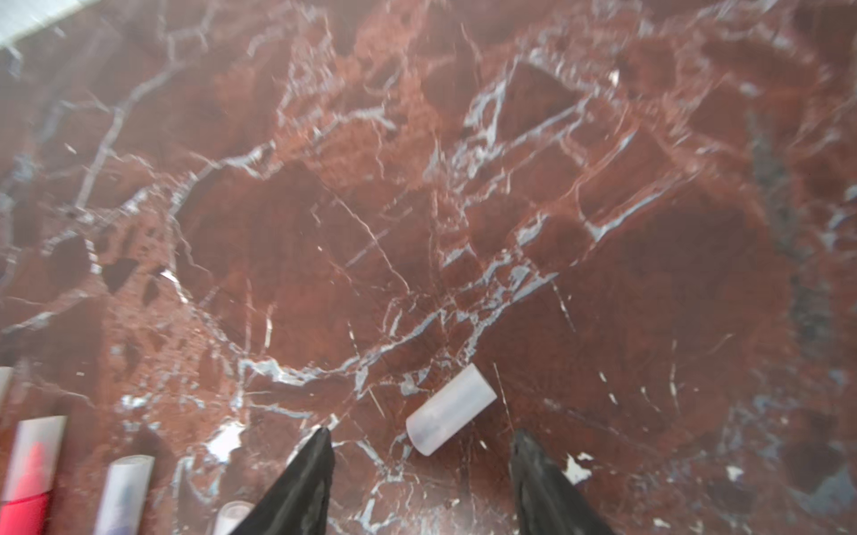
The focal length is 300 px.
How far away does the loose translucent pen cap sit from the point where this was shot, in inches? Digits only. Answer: 5
